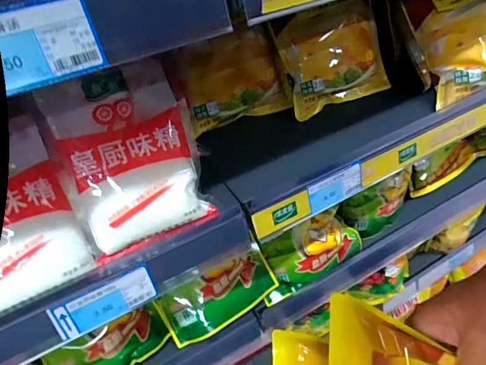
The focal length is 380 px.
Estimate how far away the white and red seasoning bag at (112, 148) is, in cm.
34.0
